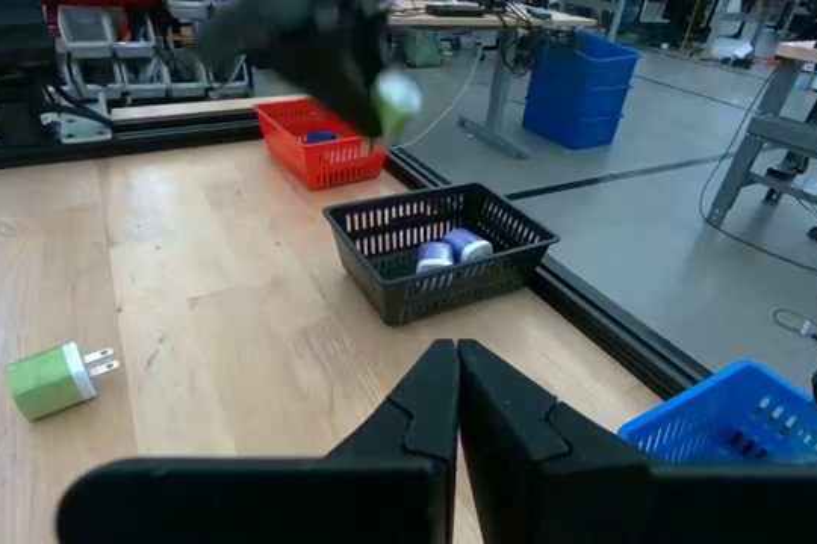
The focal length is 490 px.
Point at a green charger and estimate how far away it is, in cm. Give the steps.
Location: (56, 377)
Endpoints: (53, 348), (74, 403)
Apparent size = √((74 − 53)² + (403 − 348)²) = 59 px
Real size ≈ 3.3 cm
Depth = focal length × real size ÷ apparent size = 490 × 3.3 ÷ 59 = 27.4 cm
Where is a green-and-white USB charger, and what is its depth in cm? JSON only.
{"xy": [397, 98], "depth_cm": 32.4}
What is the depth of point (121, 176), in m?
0.524
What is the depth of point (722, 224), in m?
2.196
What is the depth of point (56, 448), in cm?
25.9
